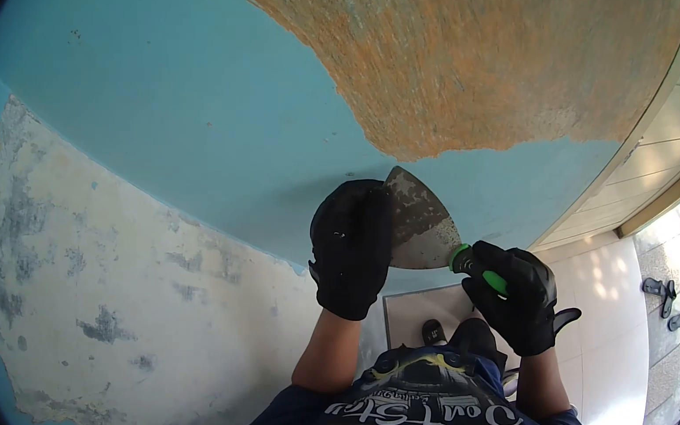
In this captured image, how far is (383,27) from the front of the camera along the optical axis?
12.9 centimetres

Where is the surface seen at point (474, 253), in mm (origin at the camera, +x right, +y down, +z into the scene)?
(136, 43, 249)

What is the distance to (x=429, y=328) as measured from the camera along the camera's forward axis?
4.121 feet

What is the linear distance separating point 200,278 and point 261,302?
0.144 m

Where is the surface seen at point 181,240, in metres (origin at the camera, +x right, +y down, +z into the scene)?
(-0.212, 0.038, 0.316)

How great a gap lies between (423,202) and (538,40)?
18.1 centimetres

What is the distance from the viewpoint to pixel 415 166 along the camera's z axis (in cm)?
30.0

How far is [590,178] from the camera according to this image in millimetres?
294

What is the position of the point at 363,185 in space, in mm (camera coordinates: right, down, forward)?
(22, -26, 257)

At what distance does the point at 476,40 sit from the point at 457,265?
0.210 m

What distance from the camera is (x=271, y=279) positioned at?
1.641 ft

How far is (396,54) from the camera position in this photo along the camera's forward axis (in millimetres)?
147

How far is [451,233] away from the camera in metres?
0.255

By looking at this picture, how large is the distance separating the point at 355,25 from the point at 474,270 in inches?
9.73

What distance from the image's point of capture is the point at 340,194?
0.258 metres

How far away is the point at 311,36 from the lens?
13.4 cm
